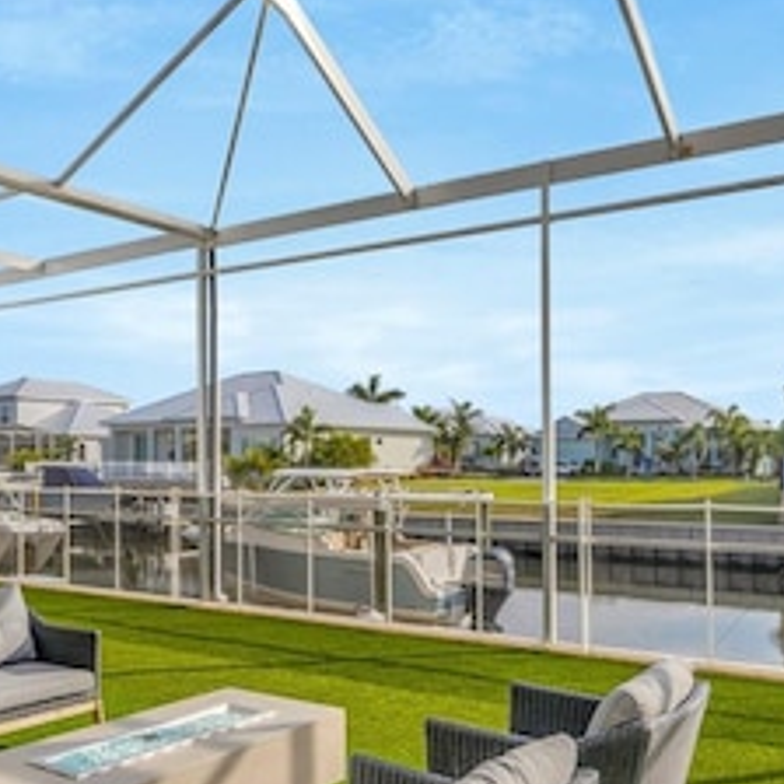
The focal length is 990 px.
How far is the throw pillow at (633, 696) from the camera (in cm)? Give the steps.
Edges: (587, 736), (692, 667)
Physical size ~ 38.6 cm
Size in pixels = sqrt((692 - 587)**2 + (736 - 667)**2) = 126 px
Distance from the camera = focal length * physical size / size in pixels = 990 * 38.6 / 126 = 303.3 cm
